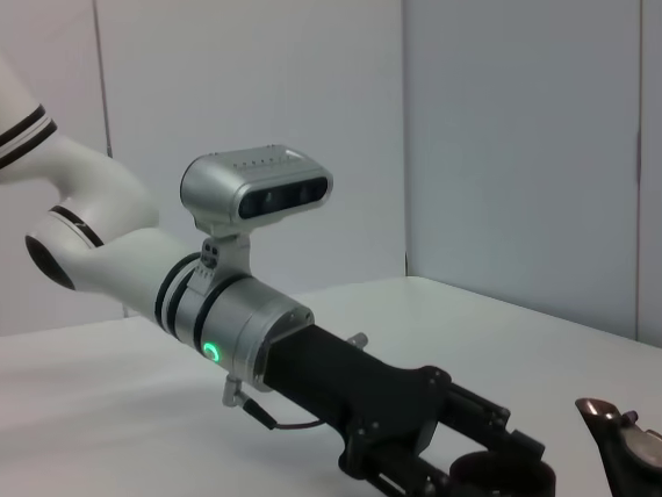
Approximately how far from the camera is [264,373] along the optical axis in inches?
16.15

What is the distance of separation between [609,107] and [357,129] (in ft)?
1.165

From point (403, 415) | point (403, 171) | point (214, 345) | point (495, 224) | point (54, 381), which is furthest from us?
point (403, 171)

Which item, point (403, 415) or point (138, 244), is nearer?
point (403, 415)

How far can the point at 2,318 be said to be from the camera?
80.5 cm

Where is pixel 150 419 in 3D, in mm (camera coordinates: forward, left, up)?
(549, 140, -133)

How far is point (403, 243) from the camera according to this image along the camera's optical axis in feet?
3.314

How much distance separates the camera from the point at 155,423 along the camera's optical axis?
0.541 metres

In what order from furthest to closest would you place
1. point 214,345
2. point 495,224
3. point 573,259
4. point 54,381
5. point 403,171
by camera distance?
point 403,171
point 495,224
point 573,259
point 54,381
point 214,345

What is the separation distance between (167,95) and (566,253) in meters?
0.489

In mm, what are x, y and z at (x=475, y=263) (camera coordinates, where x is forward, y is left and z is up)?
(892, -183, -18)

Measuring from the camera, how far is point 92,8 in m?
0.786

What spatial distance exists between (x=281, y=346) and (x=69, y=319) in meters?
0.512

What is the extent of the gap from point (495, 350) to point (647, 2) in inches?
13.52

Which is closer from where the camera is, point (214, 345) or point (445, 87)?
point (214, 345)

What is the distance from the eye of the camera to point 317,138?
3.040 feet

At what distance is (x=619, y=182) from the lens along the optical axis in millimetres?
684

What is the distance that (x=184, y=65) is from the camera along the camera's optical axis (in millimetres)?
838

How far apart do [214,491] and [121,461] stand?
83 millimetres

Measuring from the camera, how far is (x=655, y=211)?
653 millimetres

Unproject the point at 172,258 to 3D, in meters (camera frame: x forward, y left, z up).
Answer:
(0.455, 0.102, -0.006)

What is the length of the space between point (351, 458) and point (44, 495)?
210 mm

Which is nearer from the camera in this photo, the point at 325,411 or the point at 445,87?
the point at 325,411
